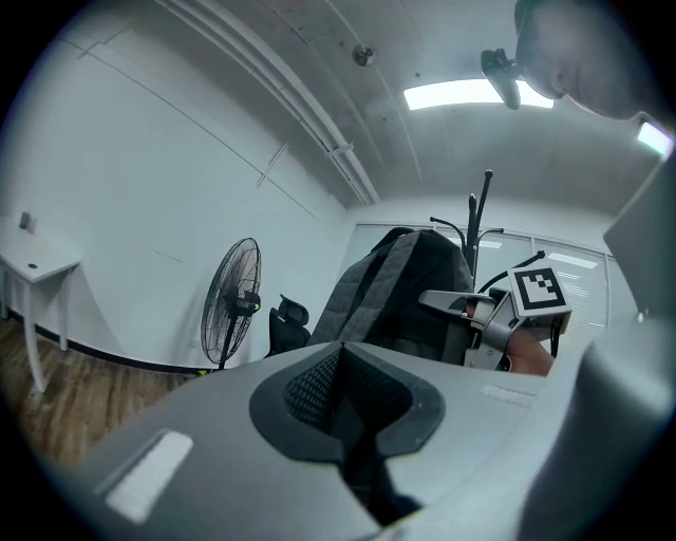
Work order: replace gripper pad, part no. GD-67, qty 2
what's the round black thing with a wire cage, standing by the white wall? a fan
the depth at pixel (425,223)? Round it. 1.6 metres
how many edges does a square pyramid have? 8 edges
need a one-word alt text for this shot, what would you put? Backpack
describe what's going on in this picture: A fisheye view of a white-walled room shows a dark backpack in front of the camera, a hand with a gripper device next to it, and a fan and an office chair behind.
In this picture, how far from the camera is pixel (358,243)? Round it. 2.1 metres
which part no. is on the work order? The part number is GD-67.
